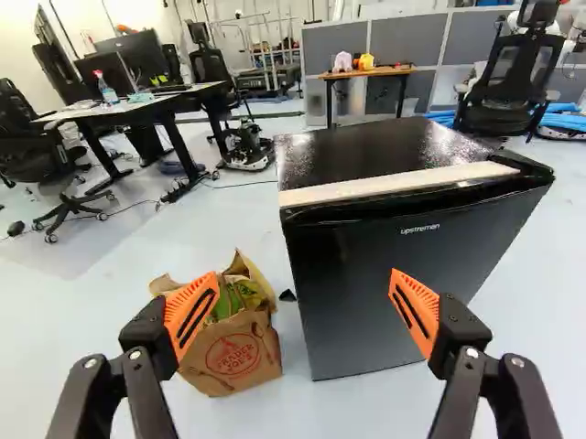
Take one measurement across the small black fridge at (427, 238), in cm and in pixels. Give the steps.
Actual size ≈ 44.4 cm
Edges: (290, 259), (522, 225)
Size in pixels = √((522 − 290)² + (259 − 225)²) = 234 px
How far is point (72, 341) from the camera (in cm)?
102.9
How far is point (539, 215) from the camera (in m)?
1.381
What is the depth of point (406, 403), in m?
0.747
